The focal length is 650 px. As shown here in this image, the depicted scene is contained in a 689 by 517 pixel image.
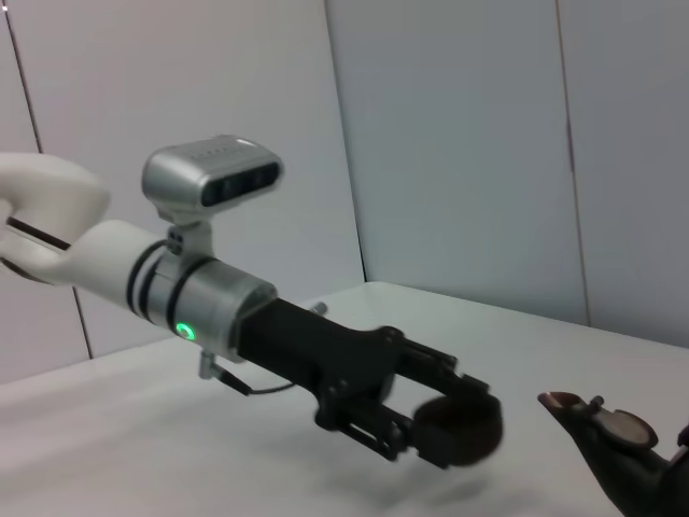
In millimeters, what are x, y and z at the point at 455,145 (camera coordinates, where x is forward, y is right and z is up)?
(773, 123, 135)

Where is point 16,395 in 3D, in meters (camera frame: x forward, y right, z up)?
(0.706, -0.359, -0.146)

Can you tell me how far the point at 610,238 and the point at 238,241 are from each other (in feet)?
1.563

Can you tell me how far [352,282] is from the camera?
0.987 meters

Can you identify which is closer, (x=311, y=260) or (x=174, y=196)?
(x=174, y=196)

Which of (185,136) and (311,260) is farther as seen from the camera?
(311,260)

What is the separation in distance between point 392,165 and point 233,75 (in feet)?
0.786

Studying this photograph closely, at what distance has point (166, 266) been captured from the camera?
411mm

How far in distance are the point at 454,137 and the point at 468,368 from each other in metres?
0.302

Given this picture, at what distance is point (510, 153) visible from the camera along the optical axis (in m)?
0.706

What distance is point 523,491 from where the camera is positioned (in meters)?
0.392

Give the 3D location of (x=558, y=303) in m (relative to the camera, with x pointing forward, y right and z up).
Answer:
(0.704, 0.222, -0.046)

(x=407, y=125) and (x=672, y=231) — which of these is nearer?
(x=672, y=231)

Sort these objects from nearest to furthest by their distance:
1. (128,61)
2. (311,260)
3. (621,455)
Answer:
(621,455), (128,61), (311,260)

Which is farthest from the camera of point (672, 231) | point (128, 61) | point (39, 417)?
point (128, 61)

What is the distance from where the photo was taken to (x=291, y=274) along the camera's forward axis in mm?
932

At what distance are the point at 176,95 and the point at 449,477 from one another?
60.1 cm

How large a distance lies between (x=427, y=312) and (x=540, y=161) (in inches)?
8.89

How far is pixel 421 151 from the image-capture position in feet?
2.708

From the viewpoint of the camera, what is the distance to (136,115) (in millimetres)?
799

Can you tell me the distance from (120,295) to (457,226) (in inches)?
18.82

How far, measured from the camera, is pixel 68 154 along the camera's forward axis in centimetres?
76.5

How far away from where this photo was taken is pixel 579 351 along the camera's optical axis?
1.955 ft
